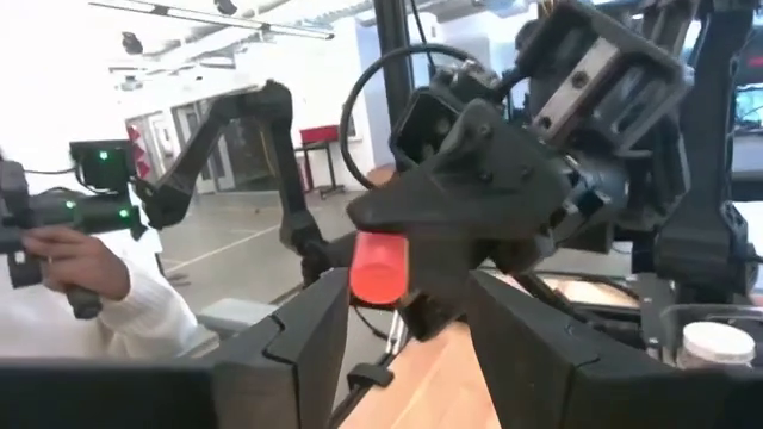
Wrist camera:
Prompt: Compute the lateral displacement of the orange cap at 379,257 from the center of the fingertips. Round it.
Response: For the orange cap at 379,257: 1 centimeter to the left.

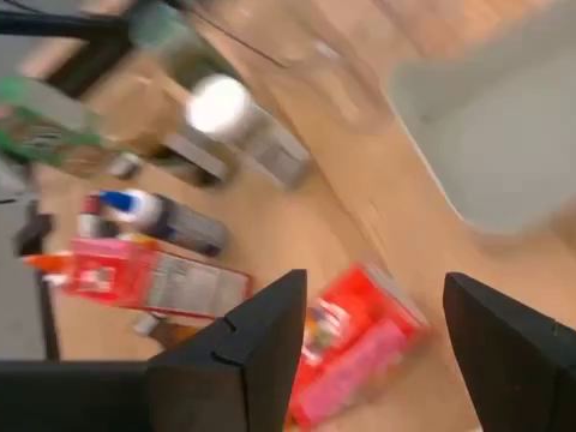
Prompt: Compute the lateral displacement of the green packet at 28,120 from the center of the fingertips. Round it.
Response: For the green packet at 28,120: 33 centimeters to the left.

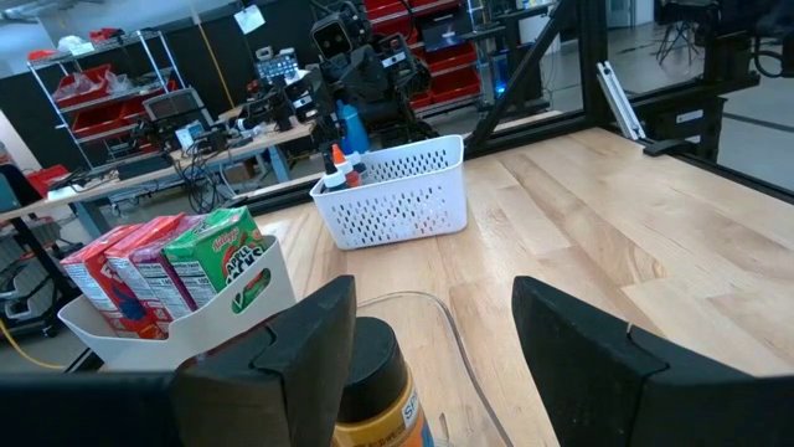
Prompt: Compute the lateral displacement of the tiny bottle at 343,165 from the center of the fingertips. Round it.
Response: For the tiny bottle at 343,165: 9 centimeters to the left.

